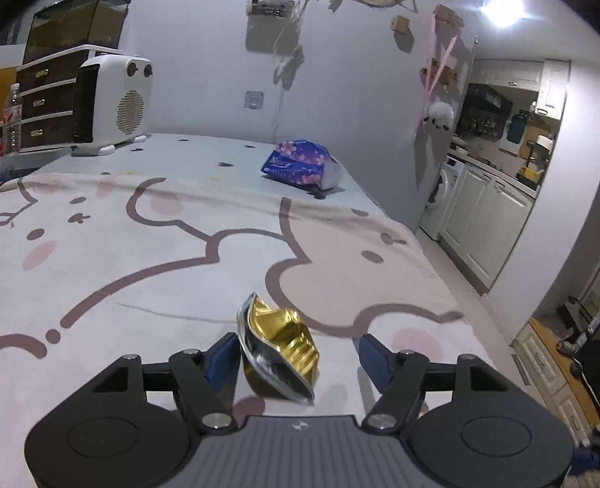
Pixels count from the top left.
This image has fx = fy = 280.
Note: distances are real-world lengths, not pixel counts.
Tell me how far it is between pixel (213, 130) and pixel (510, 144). approximately 271.9 cm
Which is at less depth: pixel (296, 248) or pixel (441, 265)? pixel (296, 248)
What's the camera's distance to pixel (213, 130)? approximately 75.7 cm
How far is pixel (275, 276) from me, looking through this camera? approximately 23.4 cm
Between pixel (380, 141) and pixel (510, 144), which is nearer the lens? pixel (380, 141)
